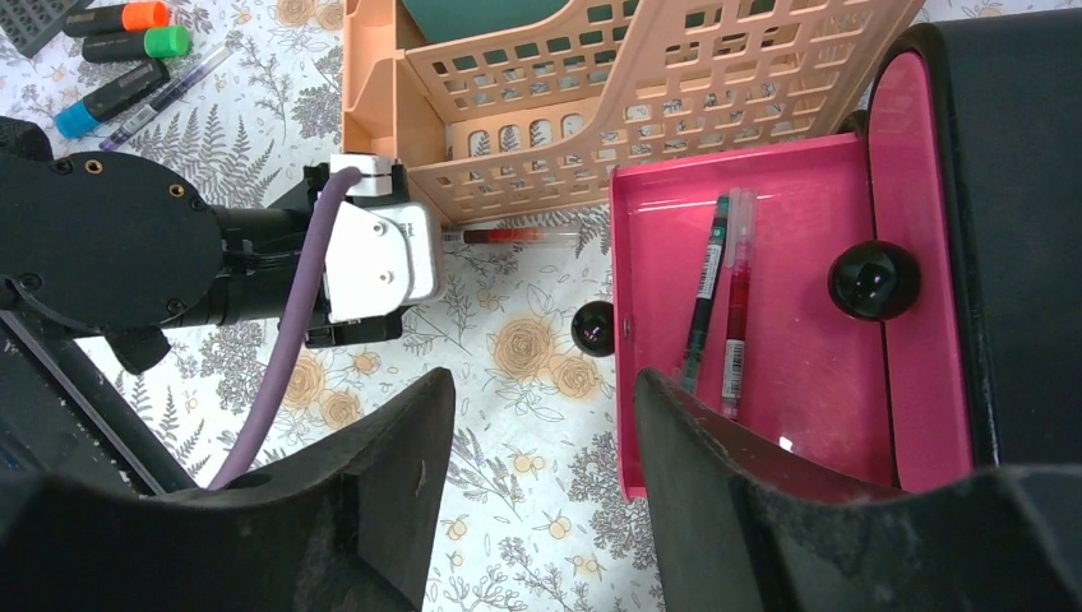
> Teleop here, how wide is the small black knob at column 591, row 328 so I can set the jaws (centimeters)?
I'd estimate 2.3 cm.
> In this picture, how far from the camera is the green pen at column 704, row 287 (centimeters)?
That's 29.3 cm.
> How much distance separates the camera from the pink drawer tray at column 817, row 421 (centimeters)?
Roughly 27.3 cm.
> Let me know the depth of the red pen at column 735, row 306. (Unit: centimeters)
Maybe 28.7 cm.
